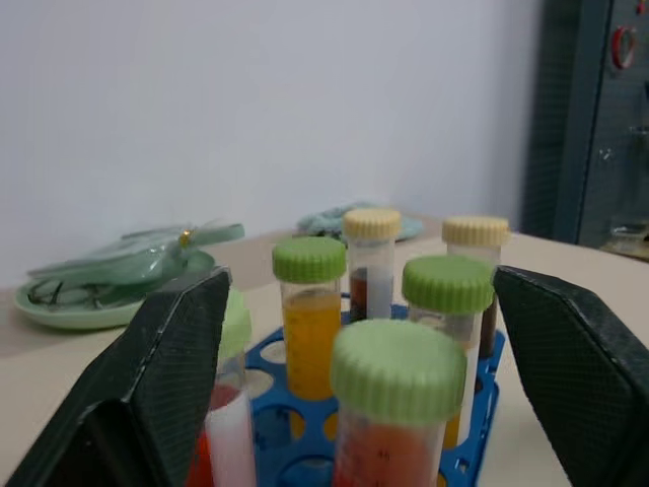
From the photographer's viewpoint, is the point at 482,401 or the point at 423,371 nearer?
the point at 423,371

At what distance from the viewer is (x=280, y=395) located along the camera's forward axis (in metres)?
0.194

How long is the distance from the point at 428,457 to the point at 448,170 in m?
0.862

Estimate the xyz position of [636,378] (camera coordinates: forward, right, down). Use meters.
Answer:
(0.056, 0.045, 0.019)

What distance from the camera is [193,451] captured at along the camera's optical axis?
0.235ft

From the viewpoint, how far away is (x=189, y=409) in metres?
0.070

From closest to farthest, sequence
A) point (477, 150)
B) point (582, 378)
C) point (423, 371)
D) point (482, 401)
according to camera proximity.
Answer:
point (582, 378)
point (423, 371)
point (482, 401)
point (477, 150)

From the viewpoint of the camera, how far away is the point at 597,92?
3.175ft

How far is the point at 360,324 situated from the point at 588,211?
118.2cm

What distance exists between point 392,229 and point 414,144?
64.9 cm

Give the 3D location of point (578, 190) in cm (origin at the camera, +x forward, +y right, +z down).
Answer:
(103.7, 67.0, -14.9)

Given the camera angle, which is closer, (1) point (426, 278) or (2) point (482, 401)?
(1) point (426, 278)

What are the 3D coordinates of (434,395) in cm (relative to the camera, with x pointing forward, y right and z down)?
(9.1, 2.5, 3.5)

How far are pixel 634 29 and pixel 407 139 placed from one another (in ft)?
2.415

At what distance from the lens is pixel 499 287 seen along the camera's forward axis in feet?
0.304

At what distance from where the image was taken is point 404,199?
2.749 feet

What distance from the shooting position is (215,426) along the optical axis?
129 millimetres

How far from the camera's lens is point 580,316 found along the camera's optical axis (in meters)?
0.067

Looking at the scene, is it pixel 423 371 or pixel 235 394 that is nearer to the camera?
pixel 423 371

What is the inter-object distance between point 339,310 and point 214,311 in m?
0.112

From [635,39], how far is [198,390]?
54.32 inches

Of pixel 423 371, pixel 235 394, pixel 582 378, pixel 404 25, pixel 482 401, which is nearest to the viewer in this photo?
pixel 582 378

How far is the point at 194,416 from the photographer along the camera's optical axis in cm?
7.2
